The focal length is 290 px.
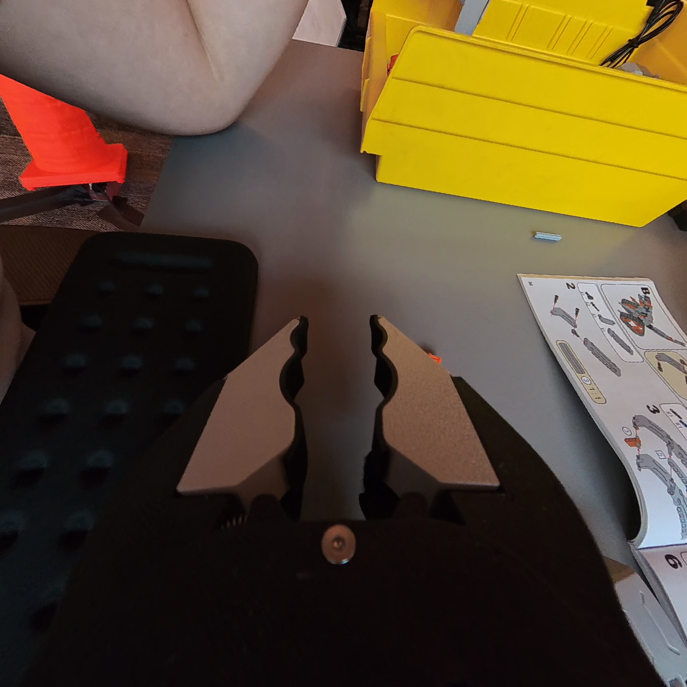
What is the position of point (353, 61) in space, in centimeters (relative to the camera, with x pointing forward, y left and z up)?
(34.6, -1.2, 33.8)

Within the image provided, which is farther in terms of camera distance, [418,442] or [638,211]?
[638,211]

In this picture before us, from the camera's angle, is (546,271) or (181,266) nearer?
(181,266)

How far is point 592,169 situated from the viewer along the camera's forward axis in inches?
8.96

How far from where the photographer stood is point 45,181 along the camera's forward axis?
3.073 feet

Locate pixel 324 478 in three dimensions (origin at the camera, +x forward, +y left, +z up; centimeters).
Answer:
(14.7, 1.0, -6.9)

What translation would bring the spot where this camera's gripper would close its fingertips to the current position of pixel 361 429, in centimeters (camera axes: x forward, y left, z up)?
(0.7, -1.2, -6.1)

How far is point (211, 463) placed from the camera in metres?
0.068

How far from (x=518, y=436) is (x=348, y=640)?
0.059 meters

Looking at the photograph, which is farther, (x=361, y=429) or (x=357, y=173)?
(x=357, y=173)

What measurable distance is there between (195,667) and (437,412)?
2.65 inches

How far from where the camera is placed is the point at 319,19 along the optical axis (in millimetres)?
966

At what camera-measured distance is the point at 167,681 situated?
0.122ft

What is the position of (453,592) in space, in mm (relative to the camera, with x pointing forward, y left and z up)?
(45, -17, -39)

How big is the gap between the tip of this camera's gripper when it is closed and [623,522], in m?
0.191

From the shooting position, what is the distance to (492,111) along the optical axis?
0.635ft

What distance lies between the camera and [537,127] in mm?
202

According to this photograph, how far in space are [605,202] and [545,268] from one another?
3.68 inches

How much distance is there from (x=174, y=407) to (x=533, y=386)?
20.9 centimetres

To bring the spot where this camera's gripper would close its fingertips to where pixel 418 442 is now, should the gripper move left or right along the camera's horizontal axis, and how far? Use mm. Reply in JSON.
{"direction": "right", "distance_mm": 21}

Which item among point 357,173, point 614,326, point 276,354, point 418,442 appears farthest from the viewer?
point 357,173

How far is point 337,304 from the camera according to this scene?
0.635 ft

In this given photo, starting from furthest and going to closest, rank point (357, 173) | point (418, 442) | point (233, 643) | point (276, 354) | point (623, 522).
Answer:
point (357, 173)
point (623, 522)
point (276, 354)
point (418, 442)
point (233, 643)

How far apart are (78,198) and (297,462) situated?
142.7cm

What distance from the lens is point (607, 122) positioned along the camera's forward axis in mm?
195

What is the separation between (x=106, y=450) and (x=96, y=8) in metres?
0.227

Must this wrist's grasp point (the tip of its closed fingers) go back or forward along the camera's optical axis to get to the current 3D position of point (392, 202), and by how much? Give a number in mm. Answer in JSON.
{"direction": "forward", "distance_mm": 94}
